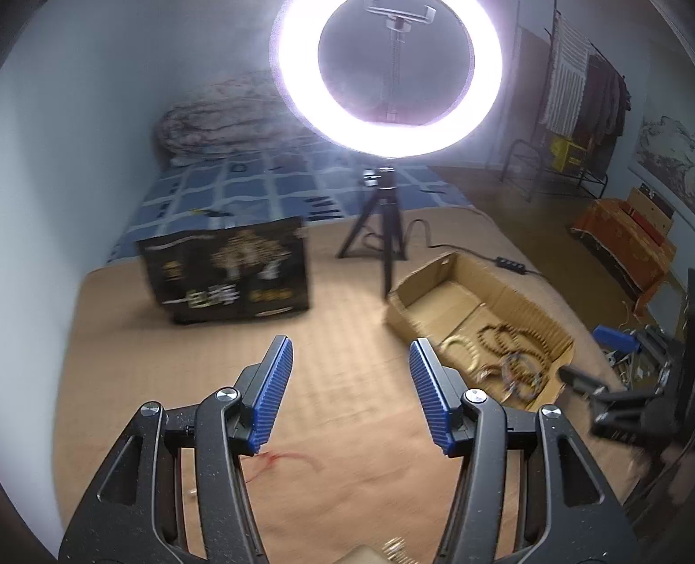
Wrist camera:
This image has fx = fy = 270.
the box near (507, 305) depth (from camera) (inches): 14.9
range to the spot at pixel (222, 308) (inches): 14.0
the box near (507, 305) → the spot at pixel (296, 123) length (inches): 37.6
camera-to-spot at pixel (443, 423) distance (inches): 2.9
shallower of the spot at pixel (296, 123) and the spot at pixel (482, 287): spot at pixel (482, 287)
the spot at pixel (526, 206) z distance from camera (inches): 57.5
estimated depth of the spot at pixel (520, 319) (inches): 14.3
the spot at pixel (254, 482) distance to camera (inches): 8.7
